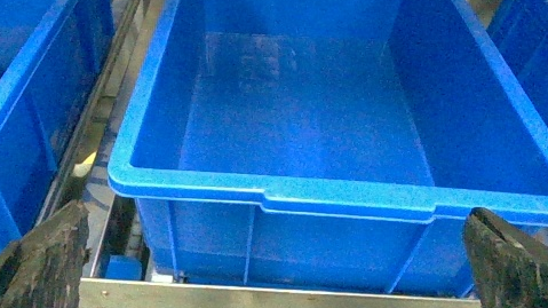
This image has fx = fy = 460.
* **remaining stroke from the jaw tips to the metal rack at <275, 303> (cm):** 19.4
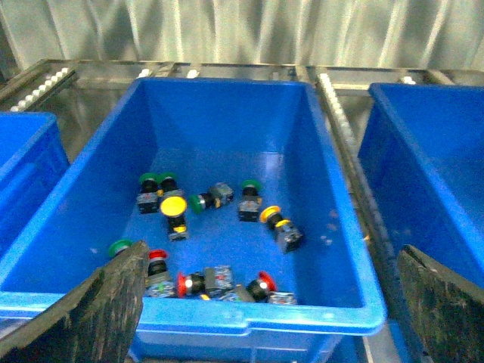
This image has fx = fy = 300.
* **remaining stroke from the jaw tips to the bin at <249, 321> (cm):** 7.3
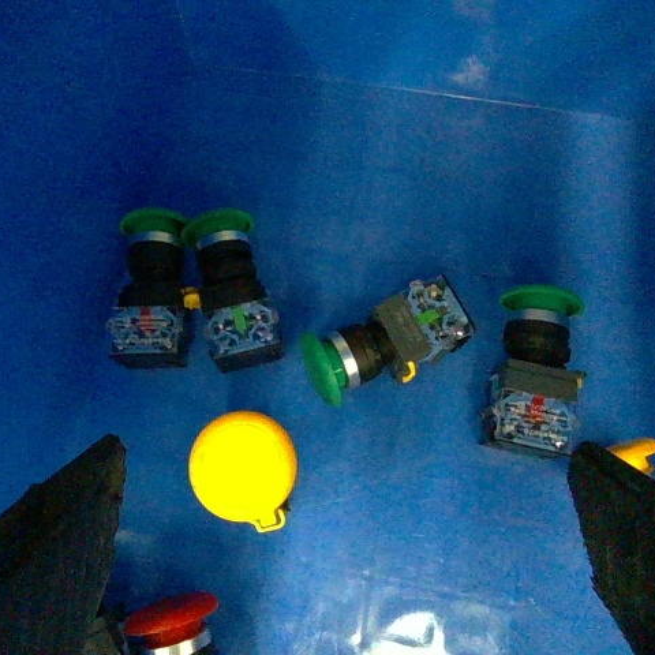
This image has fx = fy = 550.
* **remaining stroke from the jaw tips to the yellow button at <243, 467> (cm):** 6.4
